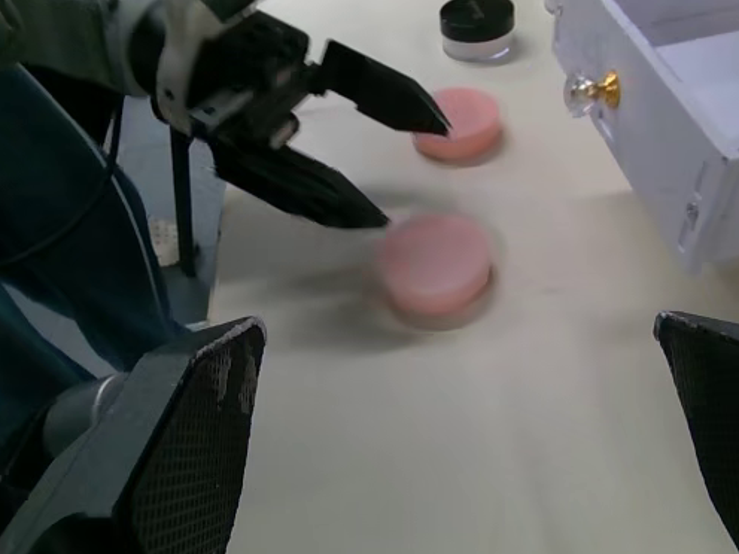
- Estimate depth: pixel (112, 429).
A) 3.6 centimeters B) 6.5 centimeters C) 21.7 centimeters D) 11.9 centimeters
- B)
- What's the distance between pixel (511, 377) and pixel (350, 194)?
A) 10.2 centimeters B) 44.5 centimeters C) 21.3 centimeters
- A)
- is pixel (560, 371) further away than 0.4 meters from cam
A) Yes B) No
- B)
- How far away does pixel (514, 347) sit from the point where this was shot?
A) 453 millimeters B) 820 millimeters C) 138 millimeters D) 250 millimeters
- D)
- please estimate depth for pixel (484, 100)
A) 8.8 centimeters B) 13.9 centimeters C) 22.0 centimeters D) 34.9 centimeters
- D)
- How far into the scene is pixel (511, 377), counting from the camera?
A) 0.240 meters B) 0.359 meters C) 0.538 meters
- A)
